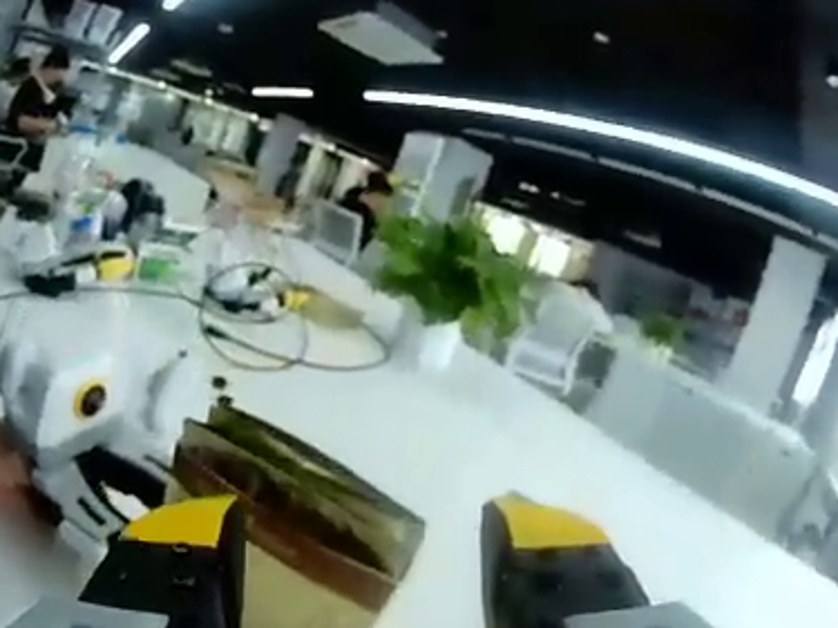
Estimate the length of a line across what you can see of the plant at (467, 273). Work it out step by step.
Physical size ≈ 29.0 cm
Endpoints: (384, 258), (525, 284)
Size in pixels = √((525 - 384)² + (284 - 258)²) = 143 px
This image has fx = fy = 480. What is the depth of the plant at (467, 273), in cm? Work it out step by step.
Distance from the camera = focal length · physical size / size in pixels = 480 · 29.0 / 143 = 97.3 cm
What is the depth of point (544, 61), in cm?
351.9
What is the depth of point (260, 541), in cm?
19.3
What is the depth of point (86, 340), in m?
0.54
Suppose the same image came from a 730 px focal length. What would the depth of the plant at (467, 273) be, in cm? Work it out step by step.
Distance from the camera = focal length · physical size / size in pixels = 730 · 29.0 / 143 = 148.0 cm
